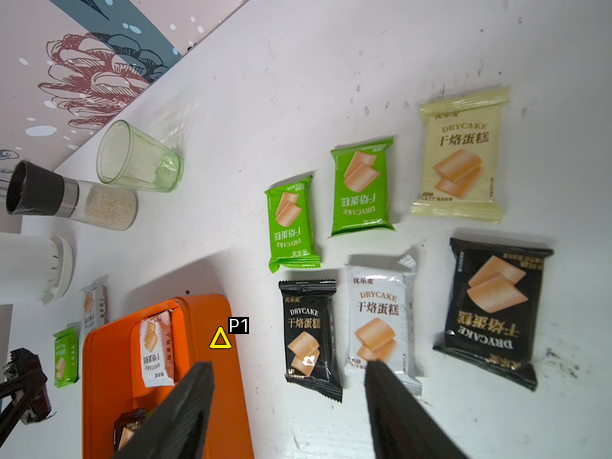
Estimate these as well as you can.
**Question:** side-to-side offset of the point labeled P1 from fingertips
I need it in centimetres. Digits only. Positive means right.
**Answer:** -6.6

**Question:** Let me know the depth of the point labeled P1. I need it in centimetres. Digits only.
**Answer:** 25.5

